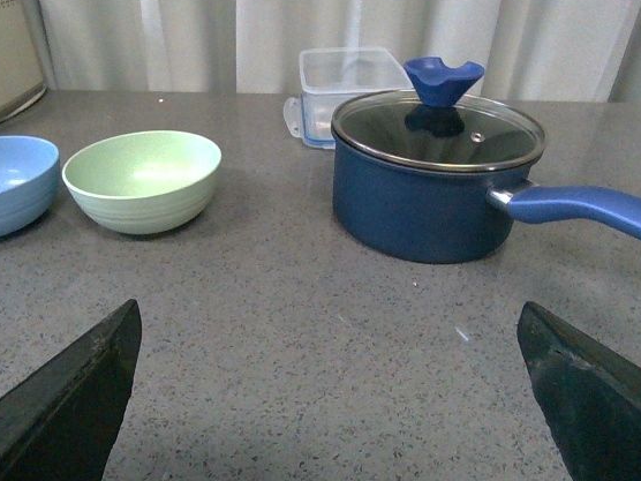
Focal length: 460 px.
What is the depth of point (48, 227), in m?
0.411
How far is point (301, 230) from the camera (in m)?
0.406
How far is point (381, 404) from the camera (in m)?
0.257
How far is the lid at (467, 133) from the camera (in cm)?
35.4
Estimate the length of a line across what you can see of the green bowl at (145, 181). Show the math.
True size ≈ 12.3 cm
Opposite edges: (65, 182), (216, 182)
Apparent size = 216 - 65 = 151 px
